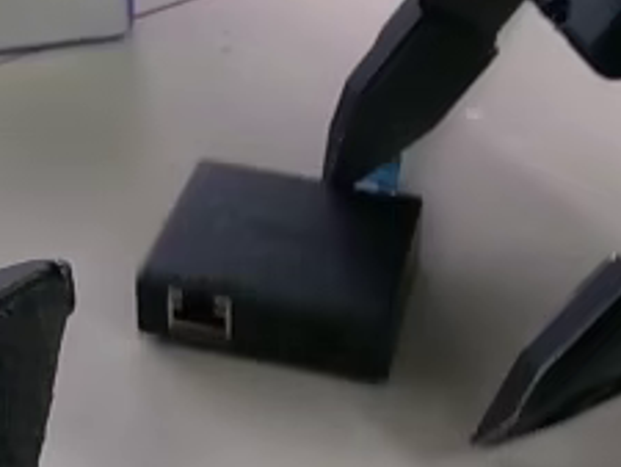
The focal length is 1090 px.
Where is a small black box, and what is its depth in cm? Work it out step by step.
Position in the image: (280, 269)
Opposite edges: (156, 243), (405, 292)
Size in pixels = √((405 - 156)² + (292 - 243)²) = 254 px
Actual size ≈ 5.4 cm
Distance = focal length × actual size / size in pixels = 1090 × 5.4 / 254 = 23.2 cm
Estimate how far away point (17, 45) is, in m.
0.304
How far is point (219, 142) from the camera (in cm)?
27.9
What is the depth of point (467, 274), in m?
0.244
